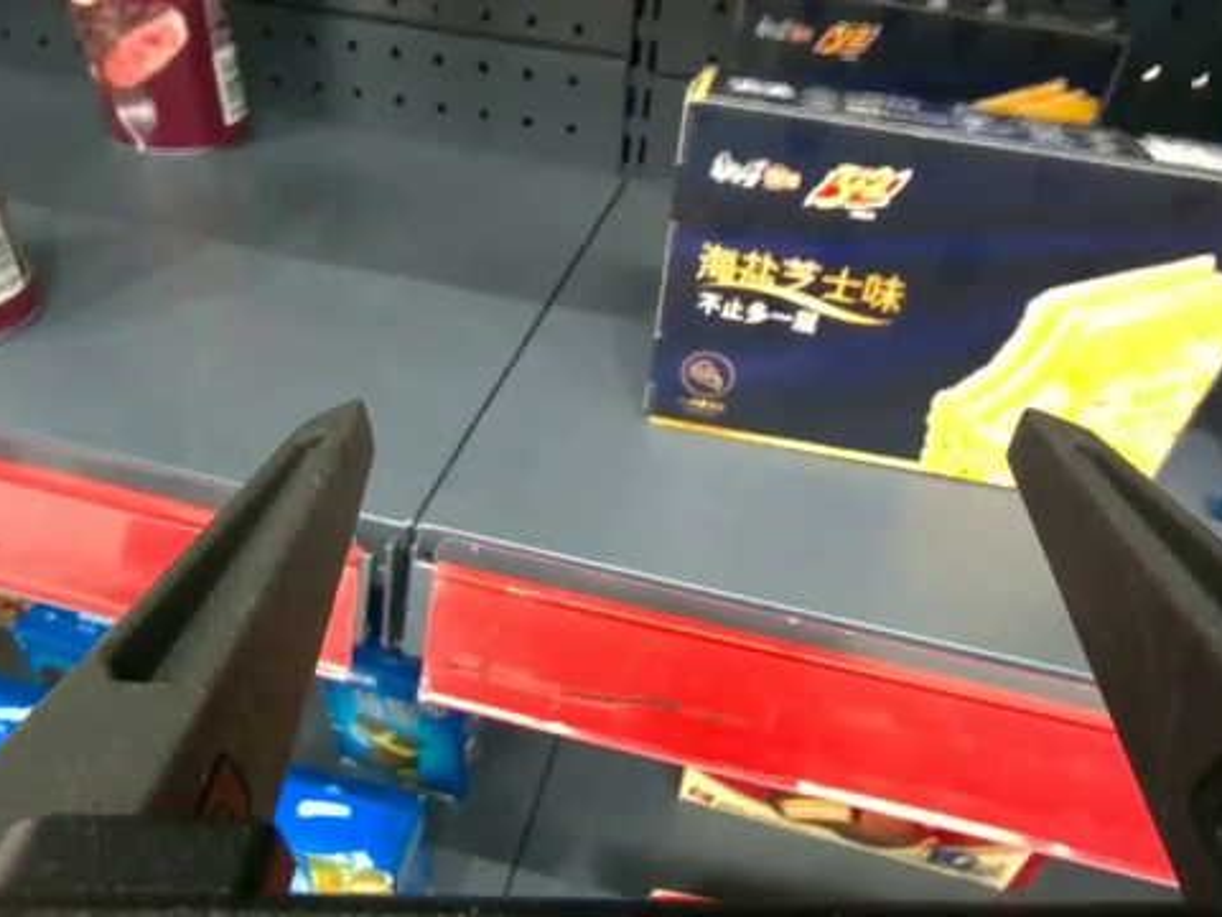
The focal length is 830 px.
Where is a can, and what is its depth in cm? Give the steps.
Location: (159, 42)
Opposite edges: (98, 83), (235, 57)
Apparent size = sqrt((235 - 98)^2 + (83 - 57)^2) = 139 px
Physical size: about 6.0 cm
Depth = focal length * physical size / apparent size = 830 * 6.0 / 139 = 35.8 cm
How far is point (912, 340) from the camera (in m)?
0.243
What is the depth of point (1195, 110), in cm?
37.5
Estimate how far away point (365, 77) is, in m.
0.439
